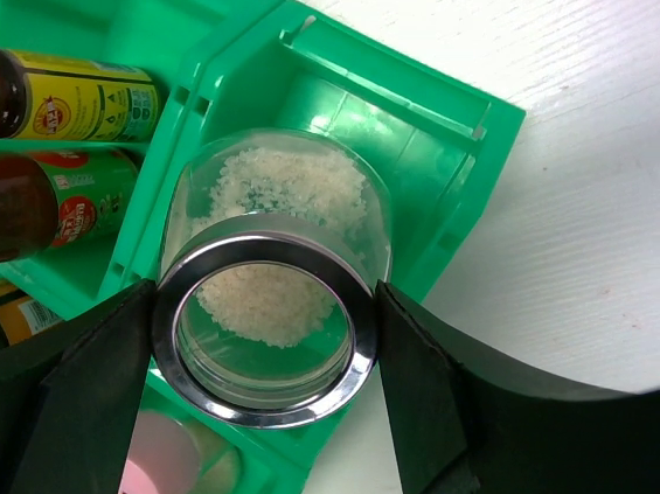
Question: Please tell me the depth of the green tray located at (438, 154) as seen from the camera. Give it in millimeters. Use a full sentence.
Answer: The green tray located at (438, 154) sits 231 mm from the camera.

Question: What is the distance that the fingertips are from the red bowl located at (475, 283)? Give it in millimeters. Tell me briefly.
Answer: I don't see a red bowl.

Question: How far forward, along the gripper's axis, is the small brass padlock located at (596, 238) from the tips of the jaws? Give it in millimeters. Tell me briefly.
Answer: There isn't a small brass padlock in this view.

